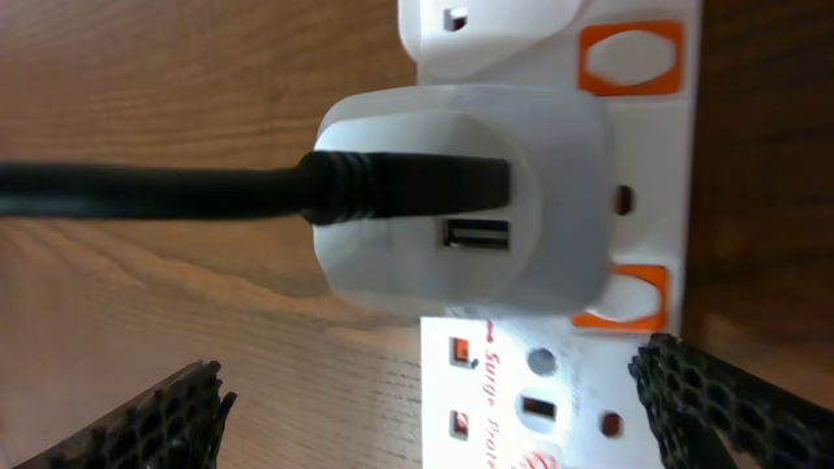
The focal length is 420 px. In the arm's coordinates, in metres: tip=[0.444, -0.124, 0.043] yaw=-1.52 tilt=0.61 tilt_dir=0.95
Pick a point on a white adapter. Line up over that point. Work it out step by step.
White adapter: pixel (473, 276)
Where the gripper would land: (460, 350)
Gap right in the picture ~ 0.017 m
Gap up in the picture ~ 0.028 m
Picture right, in the arm's axes = (cos(yaw), sin(yaw)) = (cos(-1.52), sin(-1.52)) = (0.051, -0.999)
Picture up, in the arm's axes = (-sin(yaw), cos(yaw)) = (0.999, 0.051)
Move = gap right * picture right + gap up * picture up = 0.017 * (0.051, -0.999) + 0.028 * (0.999, 0.051) = (0.029, -0.016) m
Goal = tip + move = (0.444, -0.124) + (0.029, -0.016) = (0.473, -0.140) m
Length of the move = sqrt(0.029**2 + (-0.016)**2) = 0.033 m
Already lined up (within 0.02 m)? 0.033 >= 0.02, so no
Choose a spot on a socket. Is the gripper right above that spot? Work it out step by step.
Socket: pixel (547, 390)
Where the gripper would land: (460, 350)
Gap right in the picture ~ 0.025 m
Gap up in the picture ~ -0.006 m
Picture right, in the arm's axes = (cos(yaw), sin(yaw)) = (cos(-1.52), sin(-1.52)) = (0.051, -0.999)
Picture up, in the arm's axes = (-sin(yaw), cos(yaw)) = (0.999, 0.051)
Move = gap right * picture right + gap up * picture up = 0.025 * (0.051, -0.999) + (-0.006) * (0.999, 0.051) = (-0.005, -0.025) m
Goal = tip + move = (0.444, -0.124) + (-0.005, -0.025) = (0.439, -0.149) m
Length of the move = sqrt((-0.005)**2 + (-0.025)**2) = 0.025 m
Lined up (within 0.02 m)? 0.025 >= 0.02, so no
